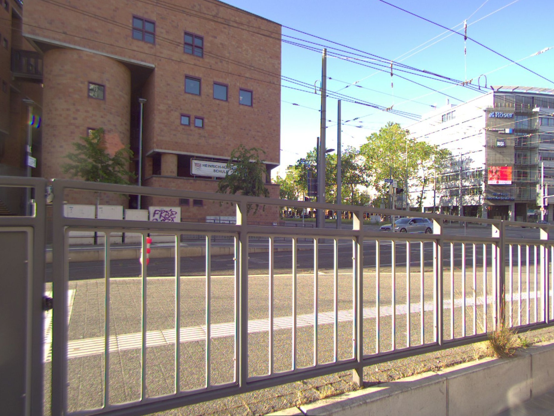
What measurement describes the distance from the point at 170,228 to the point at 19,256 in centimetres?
517

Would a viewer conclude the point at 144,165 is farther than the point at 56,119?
Yes

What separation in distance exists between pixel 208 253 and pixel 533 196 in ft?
238

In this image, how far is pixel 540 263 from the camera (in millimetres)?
2898

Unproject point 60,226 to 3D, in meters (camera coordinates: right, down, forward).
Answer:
(-7.35, 0.62, 11.96)

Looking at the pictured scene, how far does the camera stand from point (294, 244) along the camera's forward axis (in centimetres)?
1385

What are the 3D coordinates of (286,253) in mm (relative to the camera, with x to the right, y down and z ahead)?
(323, 1505, 11683)

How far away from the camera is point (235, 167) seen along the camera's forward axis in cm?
2630

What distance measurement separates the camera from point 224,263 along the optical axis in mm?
9352

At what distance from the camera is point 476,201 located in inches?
2587

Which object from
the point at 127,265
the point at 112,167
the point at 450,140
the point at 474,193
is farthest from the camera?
the point at 450,140

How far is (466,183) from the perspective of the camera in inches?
2702

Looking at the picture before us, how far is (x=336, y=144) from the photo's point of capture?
3062cm

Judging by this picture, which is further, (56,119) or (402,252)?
(56,119)

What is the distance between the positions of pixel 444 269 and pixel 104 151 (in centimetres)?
2106

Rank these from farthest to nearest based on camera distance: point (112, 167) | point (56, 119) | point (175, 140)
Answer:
point (175, 140) → point (56, 119) → point (112, 167)

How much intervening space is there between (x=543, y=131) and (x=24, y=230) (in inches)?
3200

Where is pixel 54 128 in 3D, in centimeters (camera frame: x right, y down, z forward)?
(-1626, -559, 2580)

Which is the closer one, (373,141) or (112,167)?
(112,167)

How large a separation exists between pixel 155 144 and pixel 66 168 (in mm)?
8004

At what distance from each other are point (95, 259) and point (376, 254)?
868cm

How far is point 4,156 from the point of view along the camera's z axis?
34.7 meters

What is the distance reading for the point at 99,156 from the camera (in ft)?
70.3
